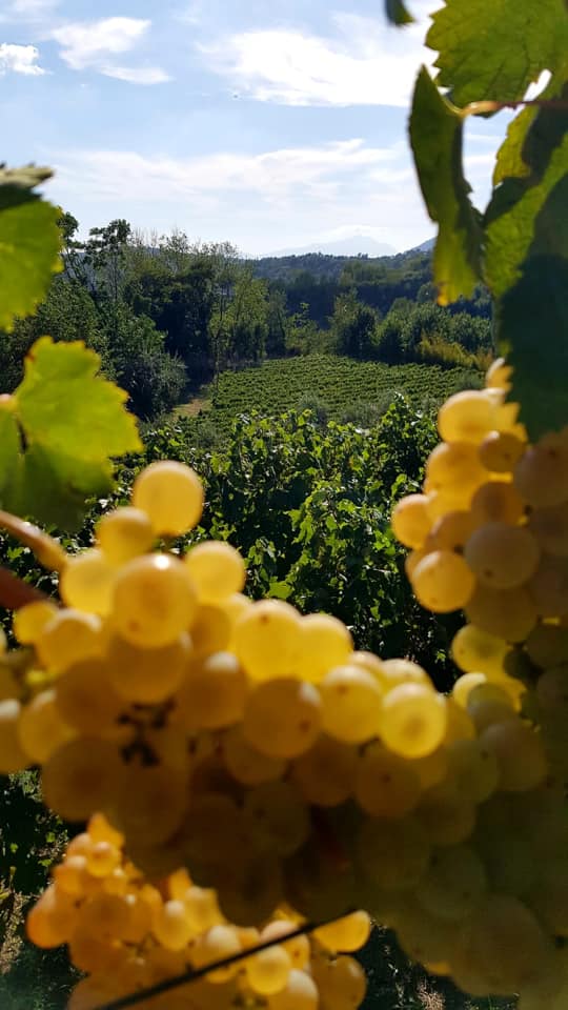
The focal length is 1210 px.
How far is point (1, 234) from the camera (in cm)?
41.7
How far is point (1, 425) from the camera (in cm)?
41.5
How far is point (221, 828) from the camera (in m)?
0.405
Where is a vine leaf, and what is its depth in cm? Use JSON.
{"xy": [446, 189], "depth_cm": 41.8}
